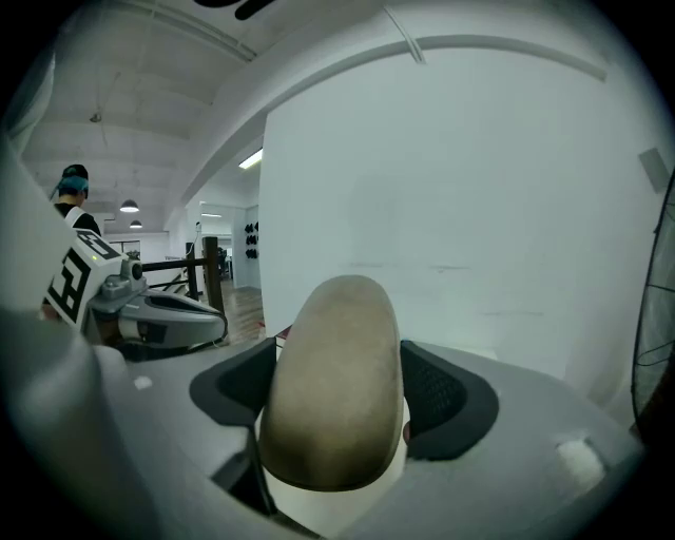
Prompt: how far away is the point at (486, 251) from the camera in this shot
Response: About 38.7 cm from the camera.

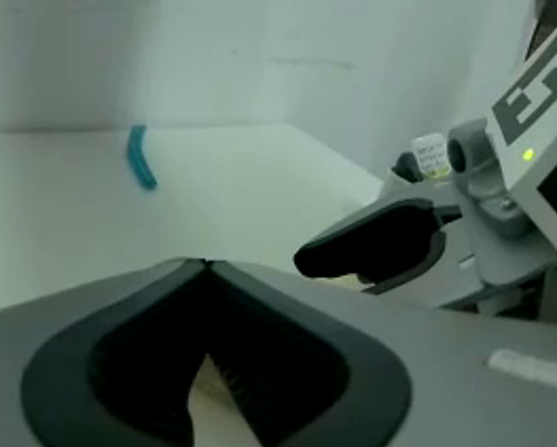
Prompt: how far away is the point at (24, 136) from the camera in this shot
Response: About 32.7 cm from the camera.

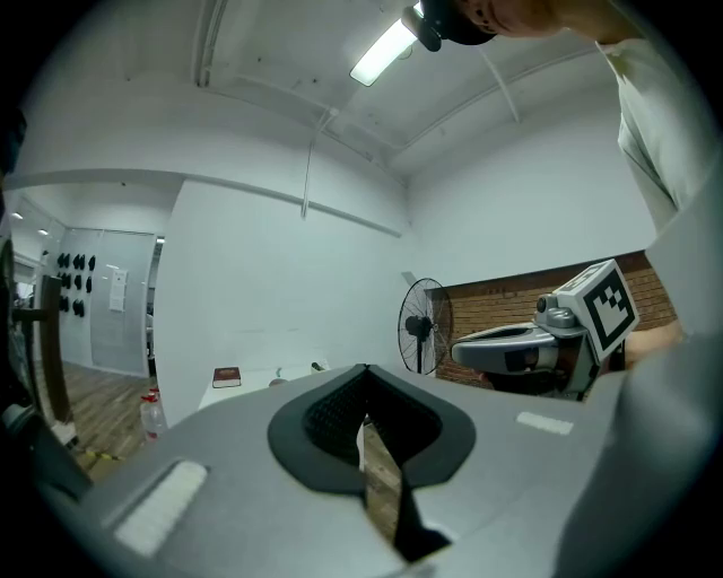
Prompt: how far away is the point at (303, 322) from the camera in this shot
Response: About 121.9 cm from the camera.

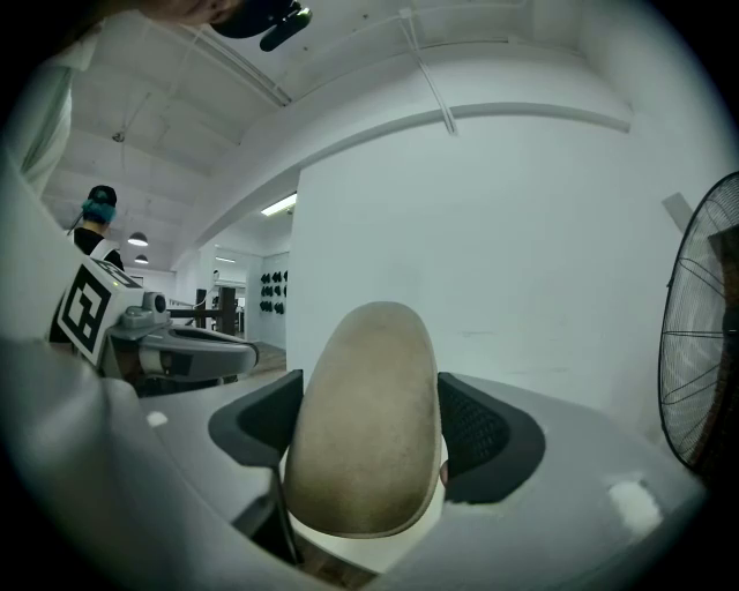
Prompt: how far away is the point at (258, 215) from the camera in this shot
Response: About 366.5 cm from the camera.

